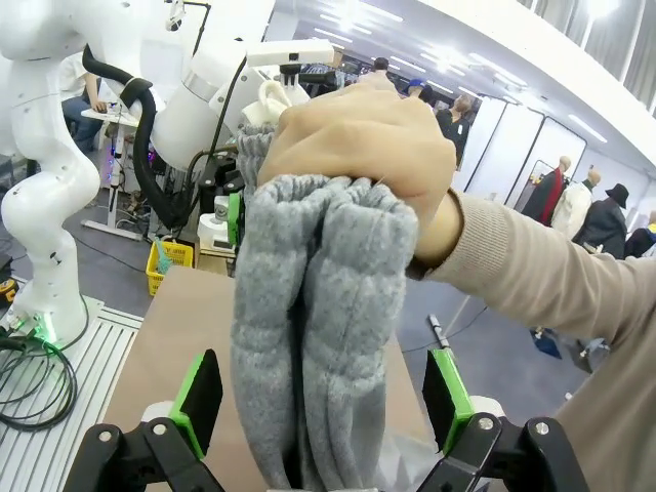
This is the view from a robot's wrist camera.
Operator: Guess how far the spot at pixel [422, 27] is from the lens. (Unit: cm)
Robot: 426.3 cm
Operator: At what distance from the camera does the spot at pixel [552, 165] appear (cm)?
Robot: 471.1 cm
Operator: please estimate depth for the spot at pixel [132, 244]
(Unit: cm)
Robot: 223.3 cm
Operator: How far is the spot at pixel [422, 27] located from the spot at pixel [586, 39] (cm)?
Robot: 220.6 cm
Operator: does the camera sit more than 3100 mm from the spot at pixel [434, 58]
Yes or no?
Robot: yes
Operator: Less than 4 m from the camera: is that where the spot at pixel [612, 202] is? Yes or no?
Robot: yes
